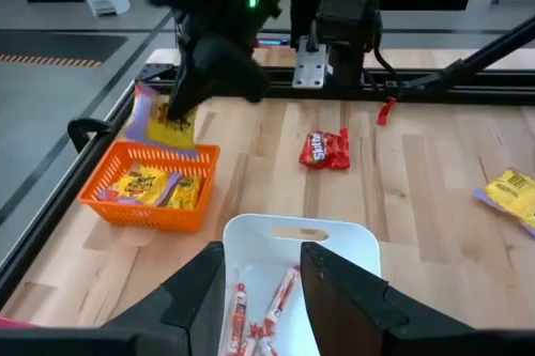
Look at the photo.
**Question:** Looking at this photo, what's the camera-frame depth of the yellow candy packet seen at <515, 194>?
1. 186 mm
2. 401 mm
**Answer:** 2. 401 mm

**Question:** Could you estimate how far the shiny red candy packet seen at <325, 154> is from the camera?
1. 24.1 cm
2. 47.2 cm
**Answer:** 2. 47.2 cm

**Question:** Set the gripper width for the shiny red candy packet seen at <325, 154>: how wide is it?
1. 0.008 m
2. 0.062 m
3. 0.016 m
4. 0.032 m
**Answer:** 2. 0.062 m

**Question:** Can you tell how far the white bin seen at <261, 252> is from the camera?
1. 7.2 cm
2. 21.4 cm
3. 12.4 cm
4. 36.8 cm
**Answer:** 4. 36.8 cm

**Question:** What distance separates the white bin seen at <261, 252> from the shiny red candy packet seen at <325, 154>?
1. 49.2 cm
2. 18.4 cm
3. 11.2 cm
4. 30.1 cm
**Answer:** 2. 18.4 cm

